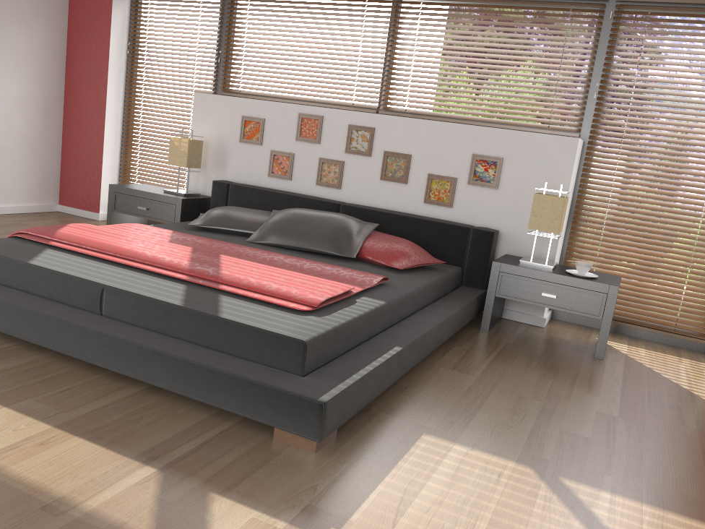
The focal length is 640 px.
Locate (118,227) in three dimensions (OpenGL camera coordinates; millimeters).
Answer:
(-1338, 212, -3653)

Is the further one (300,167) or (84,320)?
(300,167)

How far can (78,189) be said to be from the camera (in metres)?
5.77

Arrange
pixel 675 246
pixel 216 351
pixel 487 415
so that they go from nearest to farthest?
pixel 216 351 → pixel 487 415 → pixel 675 246

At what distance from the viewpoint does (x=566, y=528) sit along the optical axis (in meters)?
1.84

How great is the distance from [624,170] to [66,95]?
465 cm

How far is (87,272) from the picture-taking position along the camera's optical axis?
2.70 m

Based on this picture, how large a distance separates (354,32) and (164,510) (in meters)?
3.93

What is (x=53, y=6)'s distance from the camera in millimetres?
5421

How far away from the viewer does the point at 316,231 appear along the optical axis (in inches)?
150

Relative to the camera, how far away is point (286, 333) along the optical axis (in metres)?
2.25

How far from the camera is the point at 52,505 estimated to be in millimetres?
1620

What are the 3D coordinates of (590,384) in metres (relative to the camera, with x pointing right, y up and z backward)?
(1.16, -0.58, -3.13)

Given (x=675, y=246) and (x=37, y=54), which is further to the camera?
(x=37, y=54)

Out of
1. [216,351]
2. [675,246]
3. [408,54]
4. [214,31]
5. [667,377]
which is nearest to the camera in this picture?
[216,351]

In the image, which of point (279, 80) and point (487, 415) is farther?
point (279, 80)

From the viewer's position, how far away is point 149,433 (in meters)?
2.05

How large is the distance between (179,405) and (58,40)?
4497 mm

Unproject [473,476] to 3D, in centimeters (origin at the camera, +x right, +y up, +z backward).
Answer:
(39, -68, -207)

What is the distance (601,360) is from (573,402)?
81cm

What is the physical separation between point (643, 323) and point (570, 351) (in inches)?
31.9

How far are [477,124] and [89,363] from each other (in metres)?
2.98

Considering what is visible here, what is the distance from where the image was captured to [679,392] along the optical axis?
320 centimetres
